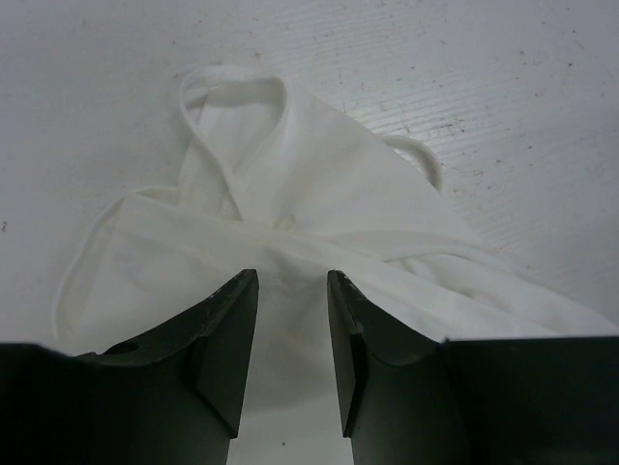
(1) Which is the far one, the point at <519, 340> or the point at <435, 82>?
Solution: The point at <435, 82> sits farther back.
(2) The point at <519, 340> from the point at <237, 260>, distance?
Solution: That's roughly 146 mm.
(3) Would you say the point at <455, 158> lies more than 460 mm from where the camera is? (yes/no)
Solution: No
